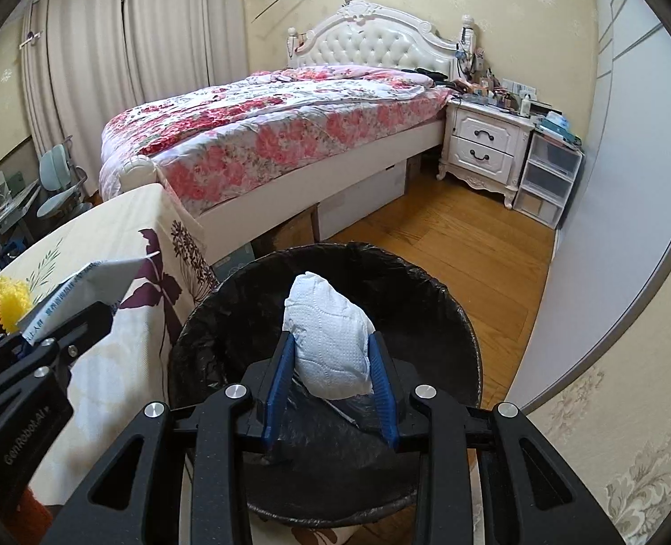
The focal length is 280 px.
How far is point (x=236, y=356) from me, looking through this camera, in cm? 27.0 cm.
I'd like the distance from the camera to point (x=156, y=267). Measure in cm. 22.2 cm.
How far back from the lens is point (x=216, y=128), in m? 0.609 m.
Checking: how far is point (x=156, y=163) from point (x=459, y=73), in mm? 1880 mm.
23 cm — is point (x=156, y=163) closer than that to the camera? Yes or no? No.
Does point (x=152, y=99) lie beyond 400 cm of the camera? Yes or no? No.
